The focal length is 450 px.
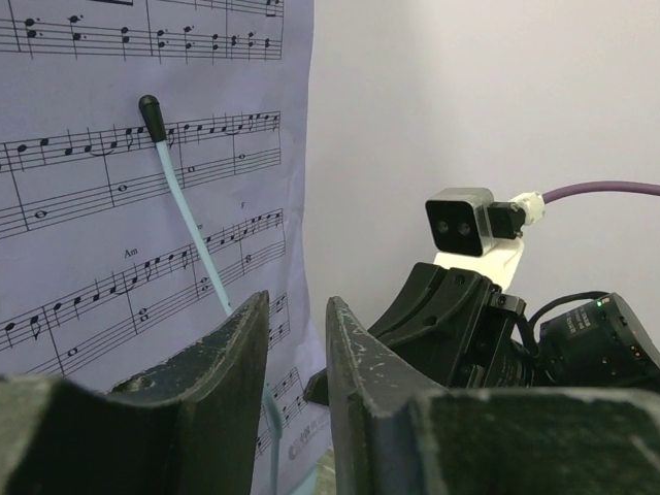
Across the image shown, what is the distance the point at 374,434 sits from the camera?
0.156ft

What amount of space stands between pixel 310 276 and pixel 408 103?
324 millimetres

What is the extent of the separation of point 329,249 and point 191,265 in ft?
1.913

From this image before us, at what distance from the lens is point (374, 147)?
657 mm

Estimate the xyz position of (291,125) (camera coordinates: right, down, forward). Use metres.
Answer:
(-0.016, -0.051, 0.187)

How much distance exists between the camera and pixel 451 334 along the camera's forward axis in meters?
0.257

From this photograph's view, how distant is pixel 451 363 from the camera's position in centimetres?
25.3

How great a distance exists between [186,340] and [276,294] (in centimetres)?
5.2

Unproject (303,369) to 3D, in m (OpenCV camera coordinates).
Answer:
(-0.014, 0.063, 0.228)

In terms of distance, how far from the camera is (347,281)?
0.740 meters

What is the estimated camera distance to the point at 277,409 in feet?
0.703

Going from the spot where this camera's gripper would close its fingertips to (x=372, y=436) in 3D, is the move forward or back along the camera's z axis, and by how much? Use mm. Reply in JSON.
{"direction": "back", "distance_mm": 100}

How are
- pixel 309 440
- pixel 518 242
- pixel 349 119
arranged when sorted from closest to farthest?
pixel 309 440 → pixel 518 242 → pixel 349 119

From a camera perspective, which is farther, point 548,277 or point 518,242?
point 548,277

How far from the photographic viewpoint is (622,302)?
0.300m

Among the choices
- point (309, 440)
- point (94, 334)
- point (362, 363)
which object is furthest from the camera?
point (309, 440)

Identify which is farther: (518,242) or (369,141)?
(369,141)

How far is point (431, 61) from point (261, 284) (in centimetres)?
50.5

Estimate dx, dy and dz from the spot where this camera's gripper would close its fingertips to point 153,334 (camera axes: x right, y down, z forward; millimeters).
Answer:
(-49, 11, -1)

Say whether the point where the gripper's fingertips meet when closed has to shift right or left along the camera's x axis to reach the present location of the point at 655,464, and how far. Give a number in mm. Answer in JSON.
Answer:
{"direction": "right", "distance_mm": 34}

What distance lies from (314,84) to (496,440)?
27.27 inches

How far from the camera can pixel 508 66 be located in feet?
1.813

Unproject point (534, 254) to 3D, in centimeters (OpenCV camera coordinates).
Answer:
(27.2, 0.9, 60.0)

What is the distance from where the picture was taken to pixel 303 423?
0.748ft

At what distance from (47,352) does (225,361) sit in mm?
67

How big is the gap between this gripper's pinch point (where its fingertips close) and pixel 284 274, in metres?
0.057

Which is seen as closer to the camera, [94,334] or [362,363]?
[362,363]
